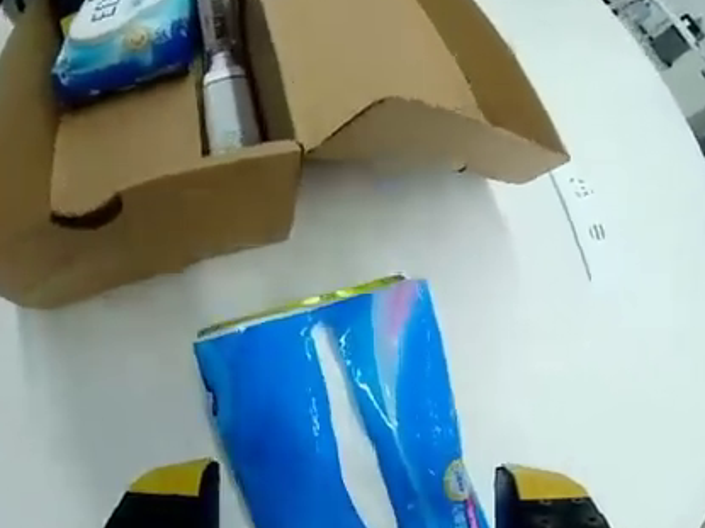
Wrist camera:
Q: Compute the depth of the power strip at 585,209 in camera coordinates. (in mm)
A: It's roughly 267 mm from the lens.
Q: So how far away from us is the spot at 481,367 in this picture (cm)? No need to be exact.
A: Estimated at 20 cm.
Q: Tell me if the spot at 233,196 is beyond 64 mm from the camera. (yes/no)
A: yes
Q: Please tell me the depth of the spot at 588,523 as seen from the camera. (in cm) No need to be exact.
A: 6 cm, roughly.
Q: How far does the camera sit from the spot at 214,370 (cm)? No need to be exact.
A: Depth: 12 cm.
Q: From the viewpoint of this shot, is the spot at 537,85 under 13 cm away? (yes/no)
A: no
